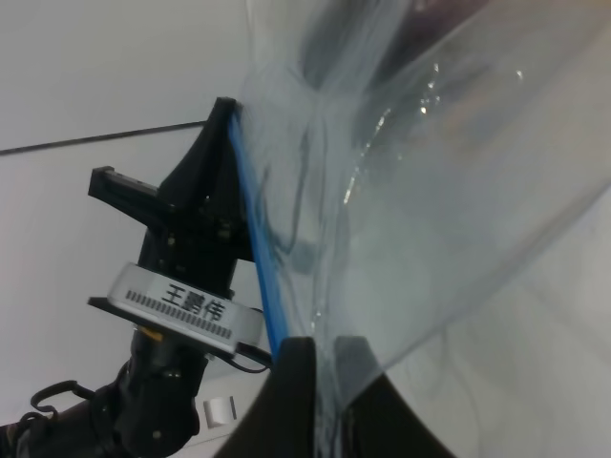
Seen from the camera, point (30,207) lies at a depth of 56 centimeters.
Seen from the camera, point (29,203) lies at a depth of 56 centimeters.
